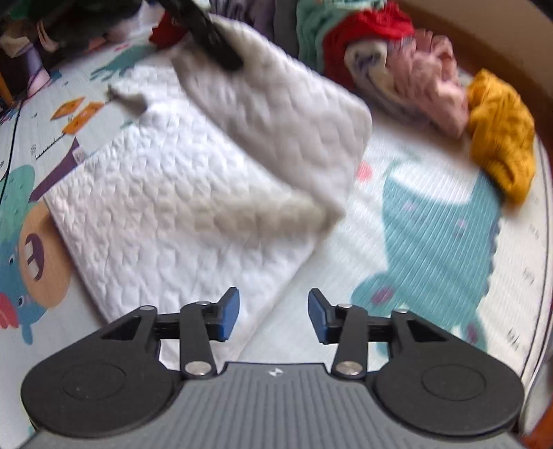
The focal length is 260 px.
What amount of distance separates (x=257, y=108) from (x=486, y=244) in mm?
313

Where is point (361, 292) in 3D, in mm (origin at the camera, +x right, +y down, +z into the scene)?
(76, 51, 224)

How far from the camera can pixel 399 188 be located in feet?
0.923

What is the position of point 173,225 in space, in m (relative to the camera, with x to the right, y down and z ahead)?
(-0.097, -0.011, 0.225)

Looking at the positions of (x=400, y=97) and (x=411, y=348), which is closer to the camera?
(x=411, y=348)

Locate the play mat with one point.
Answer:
(431, 214)

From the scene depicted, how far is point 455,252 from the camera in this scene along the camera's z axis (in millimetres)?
246

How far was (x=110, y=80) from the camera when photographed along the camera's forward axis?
0.400m

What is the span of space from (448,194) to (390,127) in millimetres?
132

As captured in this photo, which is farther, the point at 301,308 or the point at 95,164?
the point at 95,164

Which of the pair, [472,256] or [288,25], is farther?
[288,25]

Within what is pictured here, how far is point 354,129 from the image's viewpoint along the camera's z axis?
18.3 cm

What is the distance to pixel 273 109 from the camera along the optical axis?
169 millimetres

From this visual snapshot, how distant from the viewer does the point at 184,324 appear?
0.079 m

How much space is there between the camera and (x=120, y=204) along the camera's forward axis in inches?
9.12

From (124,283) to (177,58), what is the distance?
0.635 feet

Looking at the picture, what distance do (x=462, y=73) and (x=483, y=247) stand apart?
661 mm

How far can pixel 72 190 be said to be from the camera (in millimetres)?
235
